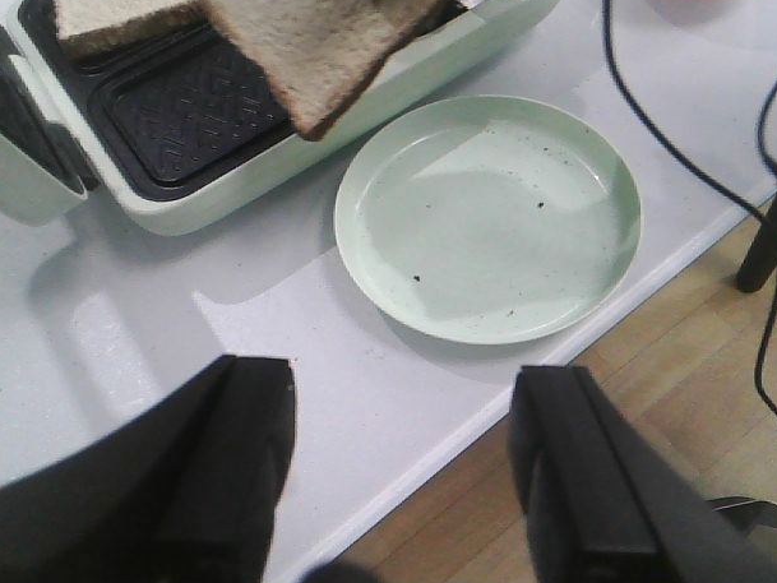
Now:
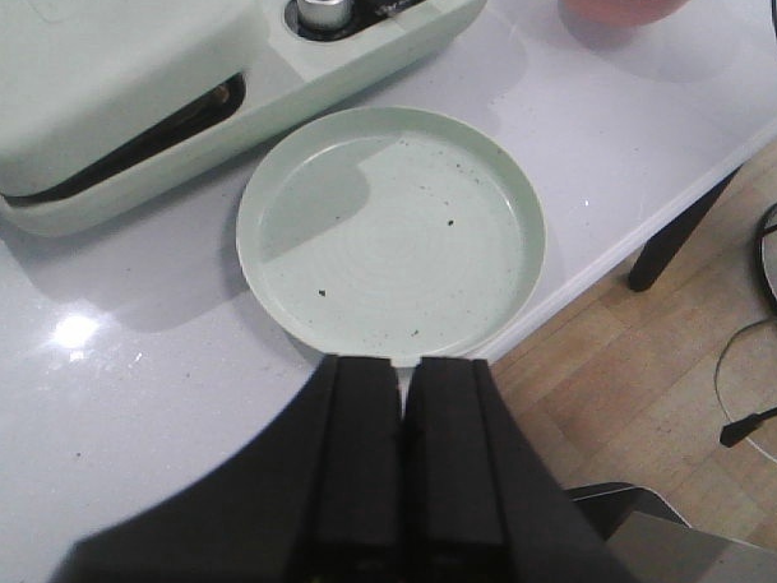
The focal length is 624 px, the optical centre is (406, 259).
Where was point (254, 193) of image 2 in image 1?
[348, 187]
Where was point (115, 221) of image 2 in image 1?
[224, 221]
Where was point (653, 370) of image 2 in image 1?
[771, 376]
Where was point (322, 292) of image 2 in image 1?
[416, 277]
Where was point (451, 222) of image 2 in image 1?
[541, 204]
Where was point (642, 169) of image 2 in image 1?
[742, 139]
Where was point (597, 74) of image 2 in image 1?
[687, 50]
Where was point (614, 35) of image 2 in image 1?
[702, 10]
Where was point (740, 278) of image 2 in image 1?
out of view
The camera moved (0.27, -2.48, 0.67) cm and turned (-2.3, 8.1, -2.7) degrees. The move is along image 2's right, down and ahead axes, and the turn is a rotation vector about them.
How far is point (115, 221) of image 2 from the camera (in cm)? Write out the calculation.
Same point in image 1: (224, 221)
Lens distortion: small
Without the rotation = (224, 221) rotated by (2.3, -8.1, 2.7) degrees = (125, 182)
Parallax in y = 182 - 221 = -39 px
Pixels from centre = 182 - 259 = -77 px
Depth = (focal length * move down - pixels from centre * move ahead) / parallax = (624 * (-2.48) - (-77) * 0.67) / (-39) = (-1547.52 - (-51.59)) / (-39) = -1495.93 / (-39) = 38.4 cm
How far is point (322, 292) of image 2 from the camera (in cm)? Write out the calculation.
Same point in image 1: (416, 277)
Lens distortion: small
Without the rotation = (416, 277) rotated by (2.3, -8.1, 2.7) degrees = (327, 250)
Parallax in y = 250 - 292 = -42 px
Pixels from centre = 250 - 259 = -9 px
Depth = (focal length * move down - pixels from centre * move ahead) / parallax = (624 * (-2.48) - (-9) * 0.67) / (-42) = (-1547.52 - (-6.03)) / (-42) = -1541.49 / (-42) = 36.7 cm
